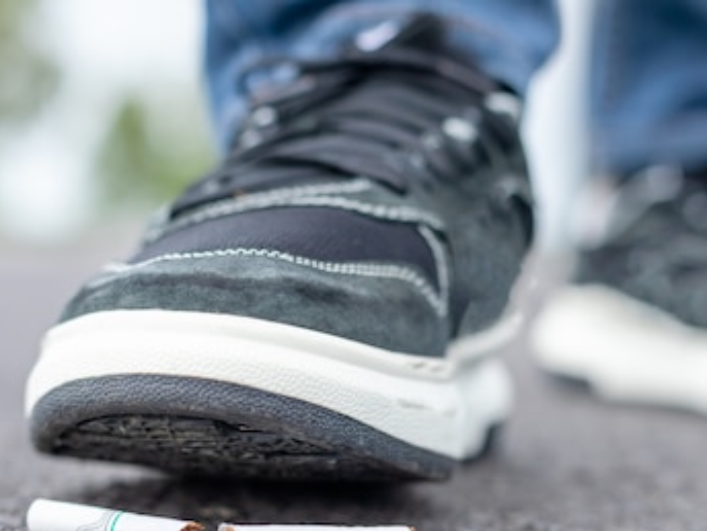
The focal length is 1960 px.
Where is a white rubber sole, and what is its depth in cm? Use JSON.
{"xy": [292, 369], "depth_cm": 46.7}
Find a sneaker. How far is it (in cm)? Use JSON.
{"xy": [315, 289], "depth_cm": 48.6}
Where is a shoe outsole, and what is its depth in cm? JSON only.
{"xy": [257, 398], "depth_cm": 46.1}
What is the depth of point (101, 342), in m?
0.47
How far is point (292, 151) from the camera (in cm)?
54.0
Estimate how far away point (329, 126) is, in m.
0.56
